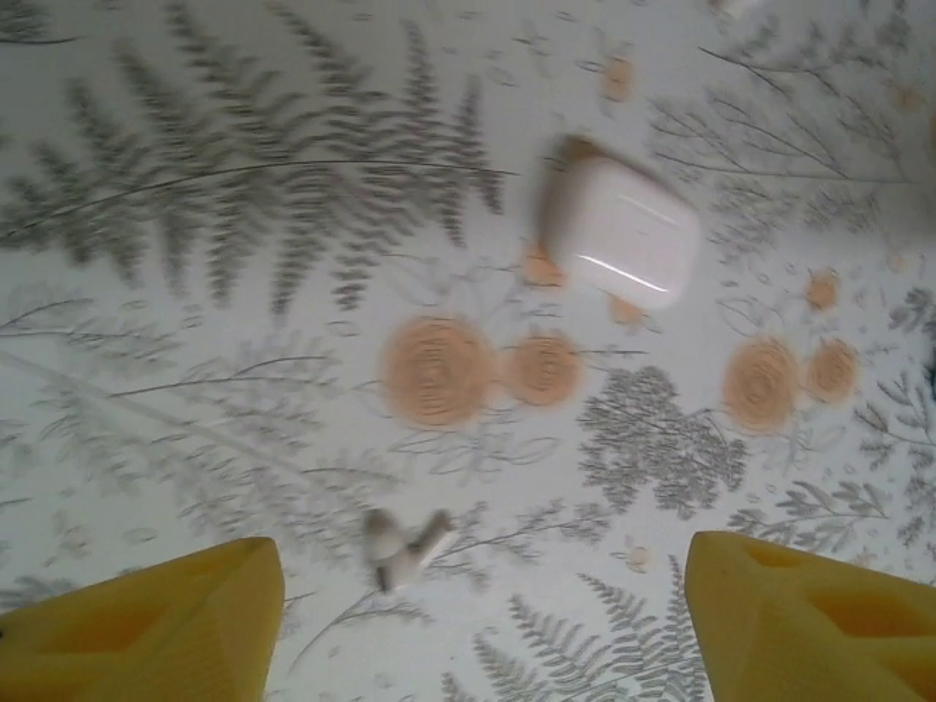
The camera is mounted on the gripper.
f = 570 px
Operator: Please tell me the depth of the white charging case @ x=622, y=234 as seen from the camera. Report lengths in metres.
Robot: ~0.203 metres
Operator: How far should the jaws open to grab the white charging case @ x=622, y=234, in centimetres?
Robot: ~5.9 centimetres
